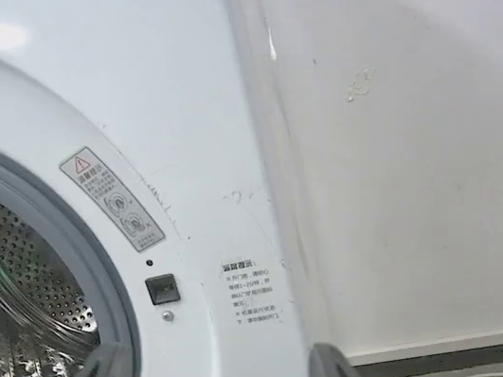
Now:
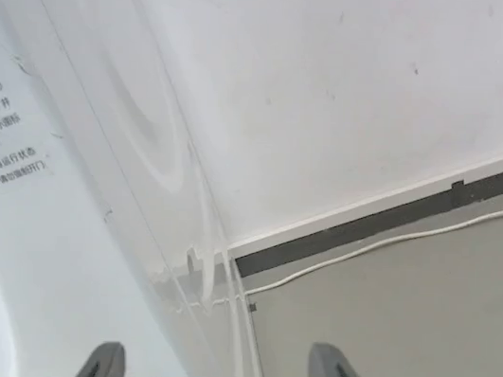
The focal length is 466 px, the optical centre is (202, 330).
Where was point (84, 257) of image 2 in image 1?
[283, 372]
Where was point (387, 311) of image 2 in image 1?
out of view
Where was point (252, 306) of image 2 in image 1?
out of view
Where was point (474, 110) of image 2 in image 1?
out of view
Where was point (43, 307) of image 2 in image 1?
out of view
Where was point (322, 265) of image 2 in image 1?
out of view
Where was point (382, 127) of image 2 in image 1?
[488, 276]
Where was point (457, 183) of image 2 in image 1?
out of view
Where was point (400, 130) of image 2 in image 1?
out of view
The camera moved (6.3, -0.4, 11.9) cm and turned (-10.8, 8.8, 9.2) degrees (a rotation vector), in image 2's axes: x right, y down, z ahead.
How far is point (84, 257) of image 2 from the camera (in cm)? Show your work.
In image 1: (283, 372)
Lens distortion: small
With the camera's turn undone = (283, 372) rotated by (10.8, -8.8, -9.2) degrees = (209, 276)
Shift in x = 209 - 84 = 125 px
Pixels from centre = 209 - 202 = 7 px
Depth = (focal length × move right - pixels from centre × move ahead) / shift = (466 × 6.3 - 7 × 11.9) / 125 = (2935.8 - 83.3) / 125 = 2852.5 / 125 = 22.8 cm
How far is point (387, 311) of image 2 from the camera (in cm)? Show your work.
In image 1: out of view, so can't triangulate
Depth ≈ 68.8 cm
